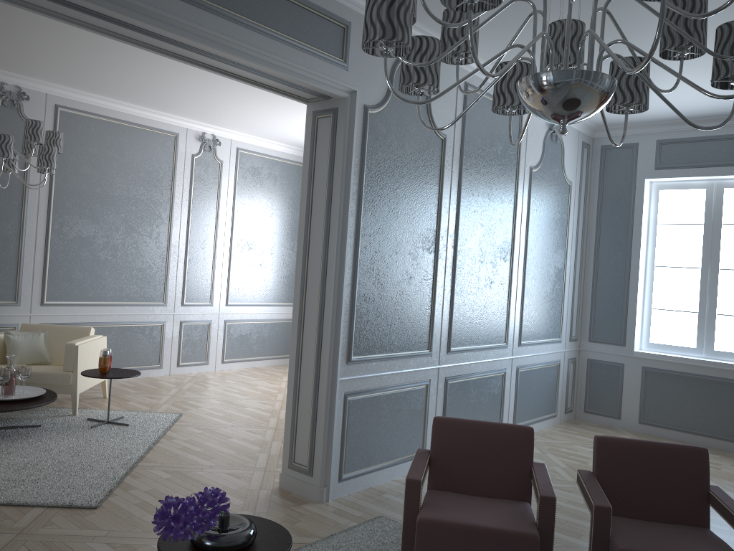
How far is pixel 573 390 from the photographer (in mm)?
5921

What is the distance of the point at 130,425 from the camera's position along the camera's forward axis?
466cm

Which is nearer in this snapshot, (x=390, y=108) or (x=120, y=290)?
(x=390, y=108)

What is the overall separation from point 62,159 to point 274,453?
11.5 feet

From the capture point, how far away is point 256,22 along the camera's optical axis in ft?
9.61

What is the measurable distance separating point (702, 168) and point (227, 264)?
492 centimetres

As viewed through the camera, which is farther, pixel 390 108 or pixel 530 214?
pixel 530 214

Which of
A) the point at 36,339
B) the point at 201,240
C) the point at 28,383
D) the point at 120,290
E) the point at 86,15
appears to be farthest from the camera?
the point at 201,240

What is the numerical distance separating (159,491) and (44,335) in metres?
2.54

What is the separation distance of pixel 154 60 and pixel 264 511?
3399mm

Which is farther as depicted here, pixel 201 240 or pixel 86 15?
pixel 201 240

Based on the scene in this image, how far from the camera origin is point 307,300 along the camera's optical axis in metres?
3.56

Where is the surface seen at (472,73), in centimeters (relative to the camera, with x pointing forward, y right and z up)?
(152, 25, 46)

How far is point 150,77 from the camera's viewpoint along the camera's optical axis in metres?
5.30

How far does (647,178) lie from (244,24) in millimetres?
4171

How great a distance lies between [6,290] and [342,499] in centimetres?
380

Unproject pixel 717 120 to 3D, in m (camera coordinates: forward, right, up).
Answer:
(5.33, 2.93, 1.20)

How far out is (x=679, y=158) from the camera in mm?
5525

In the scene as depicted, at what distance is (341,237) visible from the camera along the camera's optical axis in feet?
11.3

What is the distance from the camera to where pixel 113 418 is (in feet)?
15.9

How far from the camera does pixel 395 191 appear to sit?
377 centimetres

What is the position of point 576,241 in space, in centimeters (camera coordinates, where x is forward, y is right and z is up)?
(583, 192, 21)

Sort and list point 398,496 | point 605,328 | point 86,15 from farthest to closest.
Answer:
point 605,328 → point 398,496 → point 86,15
